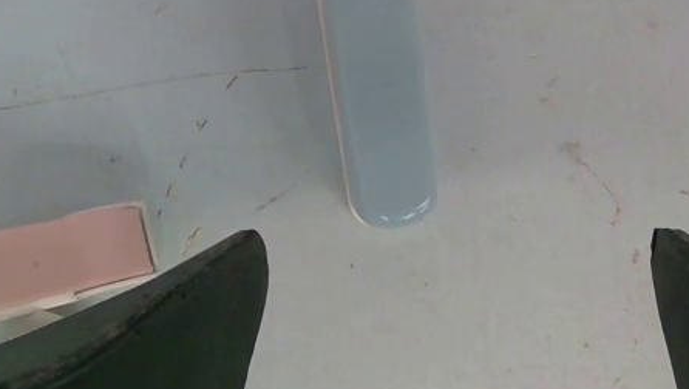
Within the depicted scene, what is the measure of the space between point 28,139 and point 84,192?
1.04 inches

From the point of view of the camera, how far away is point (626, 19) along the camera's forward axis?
27.1 centimetres

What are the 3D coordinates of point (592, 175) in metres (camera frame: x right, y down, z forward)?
(0.103, -0.008, 0.264)

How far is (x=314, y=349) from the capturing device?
25.3 cm

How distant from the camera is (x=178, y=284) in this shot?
0.380 feet

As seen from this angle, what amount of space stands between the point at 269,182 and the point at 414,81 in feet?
0.238

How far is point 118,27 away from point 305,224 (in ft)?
0.328

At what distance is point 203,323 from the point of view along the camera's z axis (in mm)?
120

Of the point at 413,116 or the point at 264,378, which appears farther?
the point at 264,378

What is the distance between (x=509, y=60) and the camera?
267 mm

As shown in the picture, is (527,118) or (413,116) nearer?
(413,116)

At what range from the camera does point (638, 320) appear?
260 mm

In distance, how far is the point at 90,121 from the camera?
256 mm

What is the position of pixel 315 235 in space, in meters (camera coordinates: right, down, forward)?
(-0.009, 0.015, 0.257)

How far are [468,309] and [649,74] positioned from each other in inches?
5.07

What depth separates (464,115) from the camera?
0.264 meters

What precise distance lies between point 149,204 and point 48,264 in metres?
0.049

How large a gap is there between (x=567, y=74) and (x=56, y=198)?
7.88 inches

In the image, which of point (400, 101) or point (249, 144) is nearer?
point (400, 101)

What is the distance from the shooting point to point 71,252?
0.705 ft

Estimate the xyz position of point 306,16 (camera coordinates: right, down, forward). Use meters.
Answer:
(-0.014, -0.070, 0.264)
